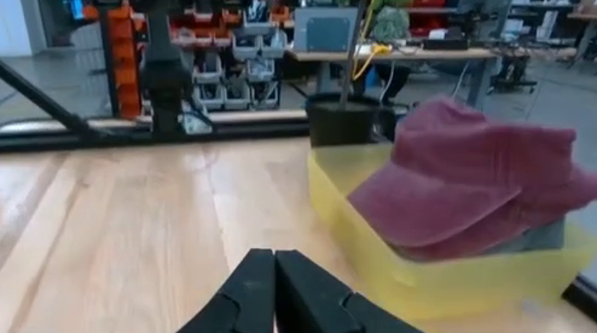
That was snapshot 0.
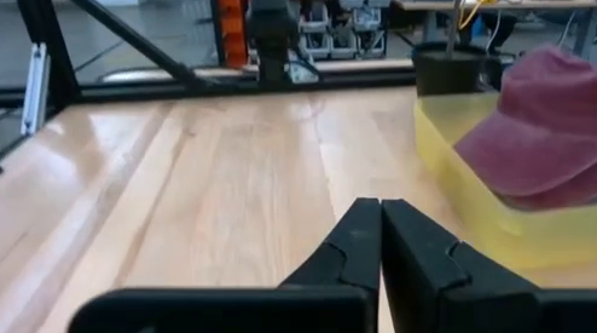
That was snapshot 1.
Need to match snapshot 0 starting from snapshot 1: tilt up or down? up
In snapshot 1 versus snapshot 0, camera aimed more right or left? left
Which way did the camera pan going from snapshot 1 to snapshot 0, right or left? right
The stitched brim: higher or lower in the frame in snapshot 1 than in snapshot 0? higher
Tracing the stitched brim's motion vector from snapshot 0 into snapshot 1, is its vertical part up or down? up
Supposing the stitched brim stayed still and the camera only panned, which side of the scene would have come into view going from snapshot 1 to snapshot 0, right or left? right
